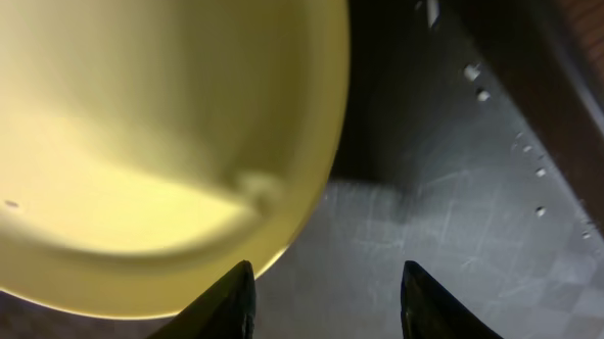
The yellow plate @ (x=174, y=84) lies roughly 3.1 inches from the fingertips.
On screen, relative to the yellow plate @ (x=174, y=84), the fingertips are lower.
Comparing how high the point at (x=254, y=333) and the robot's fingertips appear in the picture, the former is lower.
